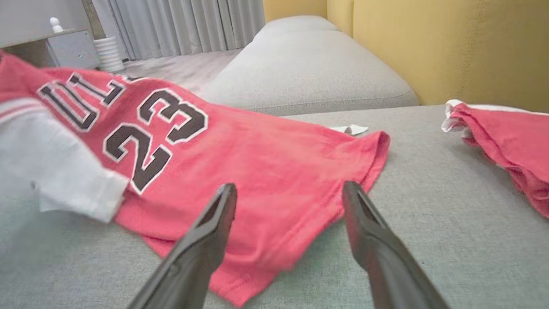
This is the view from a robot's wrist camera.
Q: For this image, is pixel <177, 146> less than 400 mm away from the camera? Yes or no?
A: Yes
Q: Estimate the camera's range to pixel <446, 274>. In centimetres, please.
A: 15.9 cm
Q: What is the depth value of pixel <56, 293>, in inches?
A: 7.2 in
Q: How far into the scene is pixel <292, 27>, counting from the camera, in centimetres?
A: 170.7 cm
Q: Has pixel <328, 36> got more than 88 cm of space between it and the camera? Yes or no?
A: Yes
